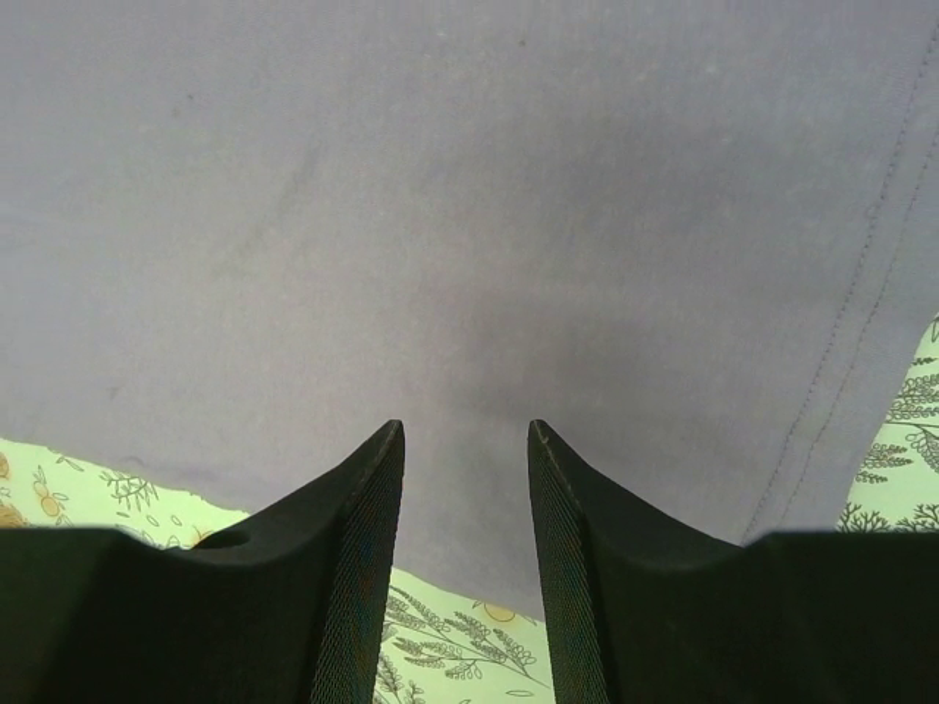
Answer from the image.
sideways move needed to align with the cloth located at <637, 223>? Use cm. That's 4.7 centimetres to the right.
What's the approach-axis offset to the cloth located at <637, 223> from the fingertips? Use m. 0.049 metres from the fingertips.
